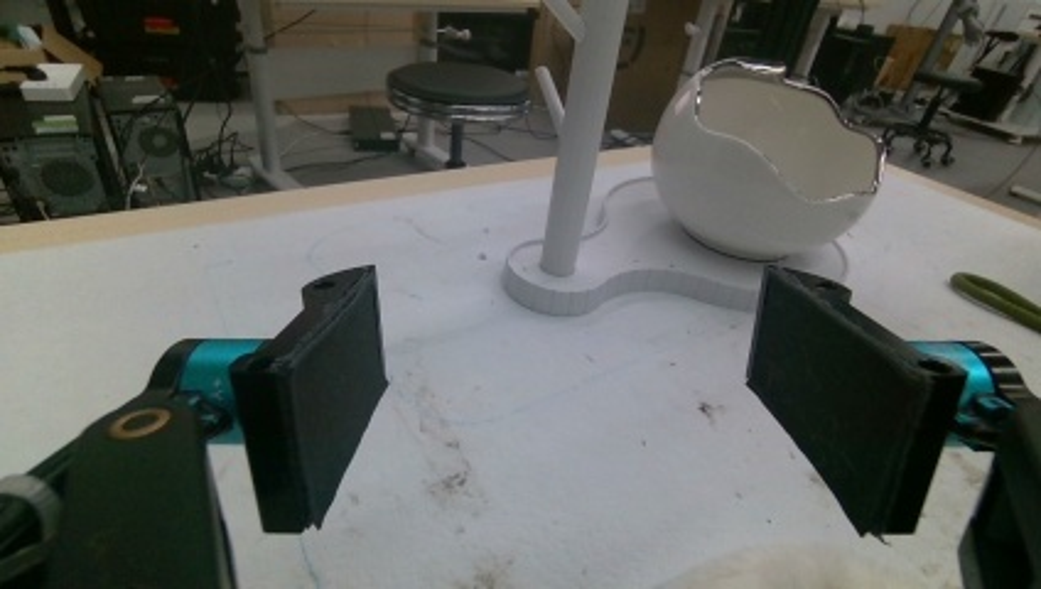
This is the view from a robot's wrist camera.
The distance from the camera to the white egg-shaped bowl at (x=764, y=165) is 28.1cm.
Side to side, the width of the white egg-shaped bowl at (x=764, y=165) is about 12.5cm.
